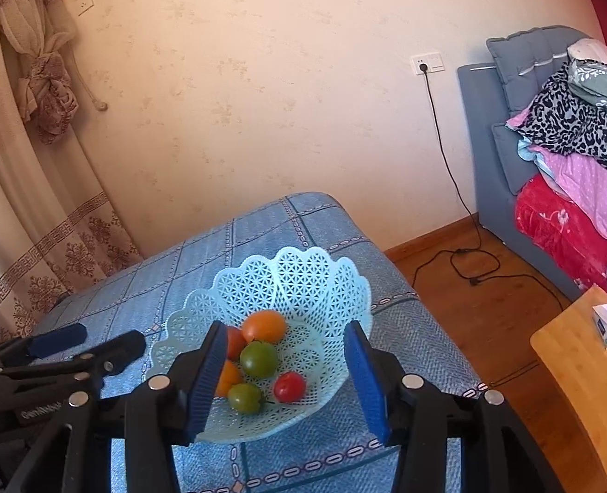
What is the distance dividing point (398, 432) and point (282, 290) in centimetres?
25.6

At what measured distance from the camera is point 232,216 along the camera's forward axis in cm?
121.8

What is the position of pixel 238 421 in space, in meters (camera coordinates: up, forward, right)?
(-0.144, 0.198, -0.052)

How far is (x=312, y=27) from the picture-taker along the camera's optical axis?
89.6 cm

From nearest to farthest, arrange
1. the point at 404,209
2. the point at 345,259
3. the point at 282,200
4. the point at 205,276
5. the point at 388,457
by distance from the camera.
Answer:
the point at 388,457 < the point at 345,259 < the point at 205,276 < the point at 282,200 < the point at 404,209

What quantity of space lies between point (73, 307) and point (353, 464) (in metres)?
0.699

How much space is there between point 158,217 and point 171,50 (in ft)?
2.428

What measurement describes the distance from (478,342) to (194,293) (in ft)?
3.423

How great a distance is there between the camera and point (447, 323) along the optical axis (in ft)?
3.385

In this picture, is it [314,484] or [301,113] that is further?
[301,113]

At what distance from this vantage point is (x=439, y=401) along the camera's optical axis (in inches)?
2.64

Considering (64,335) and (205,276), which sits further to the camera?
(205,276)

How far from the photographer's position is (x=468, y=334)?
94.8 centimetres

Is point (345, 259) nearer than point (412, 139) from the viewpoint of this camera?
Yes

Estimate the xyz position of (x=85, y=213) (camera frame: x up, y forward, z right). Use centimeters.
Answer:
(15.5, 96.6, -93.8)

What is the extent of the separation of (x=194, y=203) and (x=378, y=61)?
1.010 metres

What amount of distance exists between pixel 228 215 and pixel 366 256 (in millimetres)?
958

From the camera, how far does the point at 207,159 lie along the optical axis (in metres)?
1.086

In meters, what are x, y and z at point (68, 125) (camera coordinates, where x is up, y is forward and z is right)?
(0.487, 0.743, -0.892)

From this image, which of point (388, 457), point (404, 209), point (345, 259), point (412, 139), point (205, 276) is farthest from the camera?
point (404, 209)

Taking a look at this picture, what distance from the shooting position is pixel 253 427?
0.581 ft

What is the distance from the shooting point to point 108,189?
1044 millimetres

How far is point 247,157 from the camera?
3.658 feet
